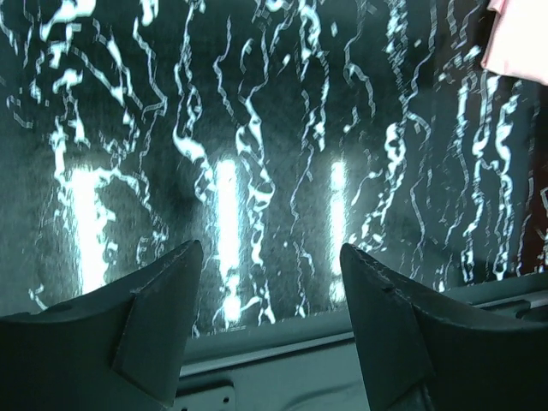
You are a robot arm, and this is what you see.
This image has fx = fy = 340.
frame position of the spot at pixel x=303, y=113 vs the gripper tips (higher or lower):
higher
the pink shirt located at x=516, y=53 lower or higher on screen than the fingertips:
higher
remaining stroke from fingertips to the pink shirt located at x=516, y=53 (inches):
12
